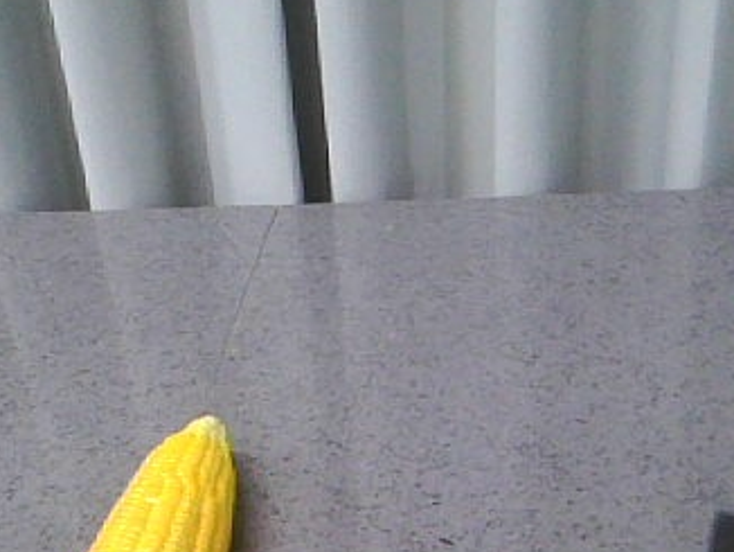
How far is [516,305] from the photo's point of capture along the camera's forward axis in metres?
0.62

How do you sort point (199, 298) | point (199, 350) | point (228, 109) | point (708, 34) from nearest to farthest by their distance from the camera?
1. point (199, 350)
2. point (199, 298)
3. point (708, 34)
4. point (228, 109)

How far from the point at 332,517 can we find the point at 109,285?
0.28 m

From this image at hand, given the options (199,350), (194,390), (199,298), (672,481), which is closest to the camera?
(672,481)

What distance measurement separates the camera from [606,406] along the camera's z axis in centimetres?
52.7

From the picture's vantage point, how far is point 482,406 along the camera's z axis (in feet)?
1.75

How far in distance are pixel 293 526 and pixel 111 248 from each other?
326mm

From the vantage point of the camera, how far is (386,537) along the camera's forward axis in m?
0.45

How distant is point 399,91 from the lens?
0.77 meters

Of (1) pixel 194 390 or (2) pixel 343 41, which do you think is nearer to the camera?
(1) pixel 194 390

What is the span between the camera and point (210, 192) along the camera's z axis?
32.07 inches

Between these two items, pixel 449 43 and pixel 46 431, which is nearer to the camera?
pixel 46 431

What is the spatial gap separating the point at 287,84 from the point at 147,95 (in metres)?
0.10

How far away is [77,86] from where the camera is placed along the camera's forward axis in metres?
0.77

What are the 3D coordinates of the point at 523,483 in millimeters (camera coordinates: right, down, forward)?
(68, 90, 477)

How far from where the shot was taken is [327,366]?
22.76 inches

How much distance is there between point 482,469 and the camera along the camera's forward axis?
48.9 centimetres

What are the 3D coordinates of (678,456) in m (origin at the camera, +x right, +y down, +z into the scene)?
(0.137, 0.079, 0.488)

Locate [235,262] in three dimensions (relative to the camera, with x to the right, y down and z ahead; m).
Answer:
(-0.083, -0.008, 0.699)

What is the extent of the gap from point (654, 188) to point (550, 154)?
0.08 metres

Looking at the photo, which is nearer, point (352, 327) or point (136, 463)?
point (136, 463)

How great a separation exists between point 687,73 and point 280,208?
28.2cm

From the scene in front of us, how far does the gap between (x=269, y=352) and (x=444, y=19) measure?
0.906 ft
